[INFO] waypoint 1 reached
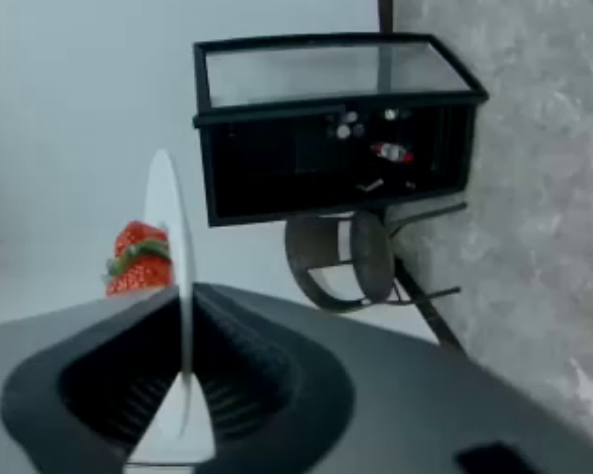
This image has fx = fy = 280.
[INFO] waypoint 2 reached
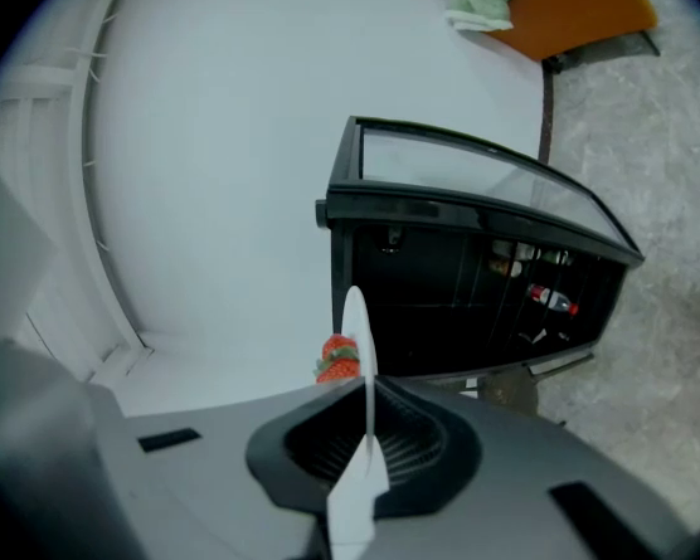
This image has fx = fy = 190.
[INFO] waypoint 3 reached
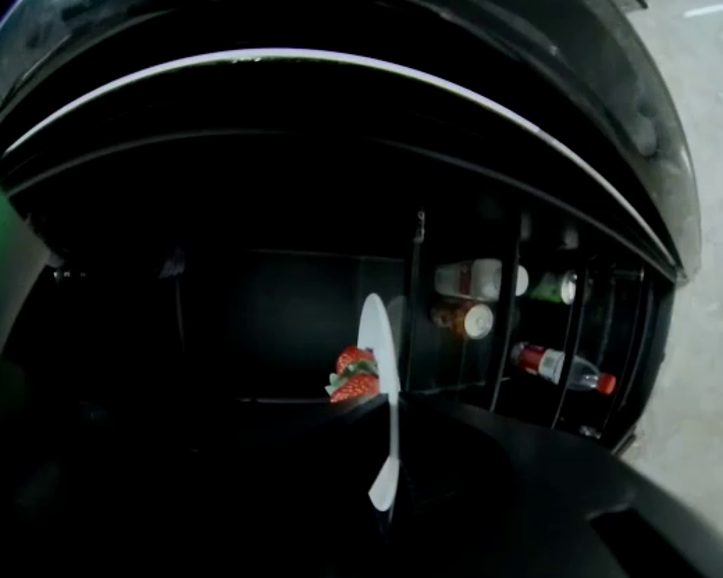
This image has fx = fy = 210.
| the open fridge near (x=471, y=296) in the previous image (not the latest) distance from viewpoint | 0.605m. |
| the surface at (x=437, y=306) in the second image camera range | 0.632m. |
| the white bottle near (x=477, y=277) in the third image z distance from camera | 0.246m. |
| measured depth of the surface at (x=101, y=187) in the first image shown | 1.240m. |
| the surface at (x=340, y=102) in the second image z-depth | 0.563m. |
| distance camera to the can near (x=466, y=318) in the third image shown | 0.279m. |
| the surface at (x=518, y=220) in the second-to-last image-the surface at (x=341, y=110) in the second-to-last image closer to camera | The surface at (x=518, y=220) in the second-to-last image. |
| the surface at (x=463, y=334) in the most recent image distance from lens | 0.288m. |
